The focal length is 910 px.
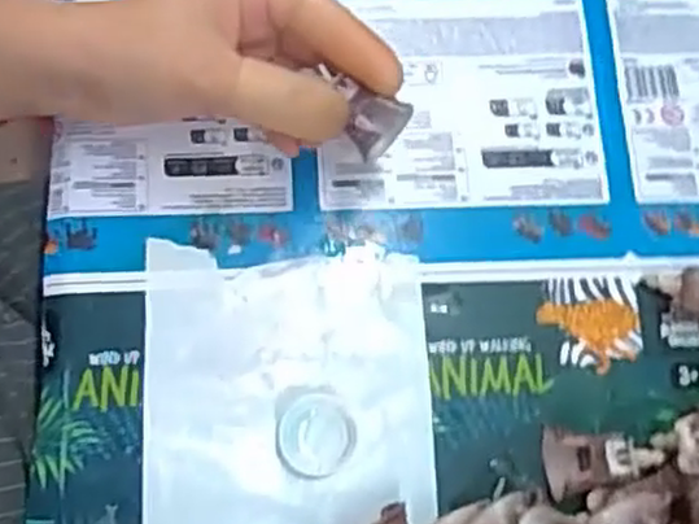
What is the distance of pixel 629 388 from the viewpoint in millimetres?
410

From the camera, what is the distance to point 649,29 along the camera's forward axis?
0.457 m

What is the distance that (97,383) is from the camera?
0.384m

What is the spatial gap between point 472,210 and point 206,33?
149mm

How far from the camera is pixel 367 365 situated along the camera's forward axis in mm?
394

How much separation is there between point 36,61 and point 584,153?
250mm

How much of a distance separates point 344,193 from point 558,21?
0.141 metres

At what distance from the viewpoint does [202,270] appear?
40.2 cm

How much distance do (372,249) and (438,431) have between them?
0.085m

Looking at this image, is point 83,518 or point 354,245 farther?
point 354,245

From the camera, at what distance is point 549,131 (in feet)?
1.432

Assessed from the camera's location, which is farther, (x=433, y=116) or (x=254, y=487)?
(x=433, y=116)

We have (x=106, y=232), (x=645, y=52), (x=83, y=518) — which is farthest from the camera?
(x=645, y=52)

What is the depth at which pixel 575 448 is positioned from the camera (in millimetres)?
386

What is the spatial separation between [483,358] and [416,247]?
0.057 metres

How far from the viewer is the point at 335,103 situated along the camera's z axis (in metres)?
0.358

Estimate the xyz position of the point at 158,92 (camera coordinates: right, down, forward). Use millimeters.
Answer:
(-77, -68, 363)

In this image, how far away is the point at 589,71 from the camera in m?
0.447

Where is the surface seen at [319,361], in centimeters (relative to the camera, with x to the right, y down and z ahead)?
(-1.3, 4.3, 39.3)

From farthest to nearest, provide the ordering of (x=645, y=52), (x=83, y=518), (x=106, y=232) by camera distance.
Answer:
(x=645, y=52)
(x=106, y=232)
(x=83, y=518)

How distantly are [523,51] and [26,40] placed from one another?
23.2 cm

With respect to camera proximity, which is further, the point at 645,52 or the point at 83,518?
the point at 645,52

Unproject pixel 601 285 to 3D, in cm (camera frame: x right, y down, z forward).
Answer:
(11.3, 1.1, 42.0)
